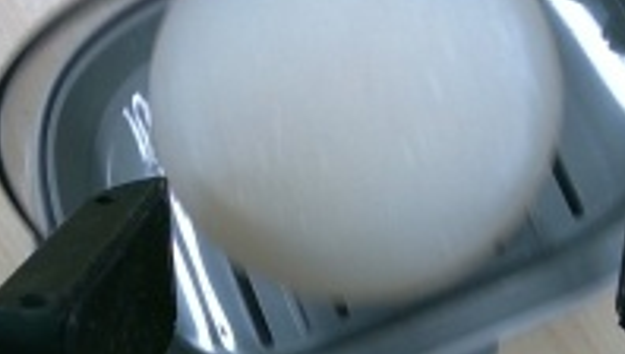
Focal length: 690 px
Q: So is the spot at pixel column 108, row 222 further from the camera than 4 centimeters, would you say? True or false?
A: true
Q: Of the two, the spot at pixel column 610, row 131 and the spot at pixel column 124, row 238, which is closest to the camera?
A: the spot at pixel column 124, row 238
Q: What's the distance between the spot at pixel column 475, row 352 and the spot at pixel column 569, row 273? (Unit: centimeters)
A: 3.2 centimeters
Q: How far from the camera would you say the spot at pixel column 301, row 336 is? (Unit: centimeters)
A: 17.5 centimeters
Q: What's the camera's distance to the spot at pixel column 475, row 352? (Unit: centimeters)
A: 17.8 centimeters
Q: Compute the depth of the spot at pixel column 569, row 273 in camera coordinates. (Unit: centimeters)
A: 17.0 centimeters
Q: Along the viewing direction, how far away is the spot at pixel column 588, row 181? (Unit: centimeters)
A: 16.7 centimeters
